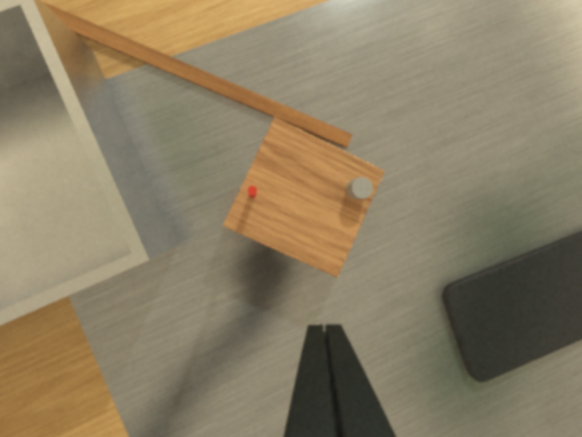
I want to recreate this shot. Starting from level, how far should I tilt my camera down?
around 84 deg

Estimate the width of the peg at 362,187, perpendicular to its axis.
around 1.3 cm

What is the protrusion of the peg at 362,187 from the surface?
around 1.4 cm

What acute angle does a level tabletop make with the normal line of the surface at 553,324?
around 90 deg

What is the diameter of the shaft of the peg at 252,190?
around 0.4 cm

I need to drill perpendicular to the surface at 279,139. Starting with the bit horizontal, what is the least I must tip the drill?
around 90 deg

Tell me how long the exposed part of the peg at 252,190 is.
around 6.7 cm

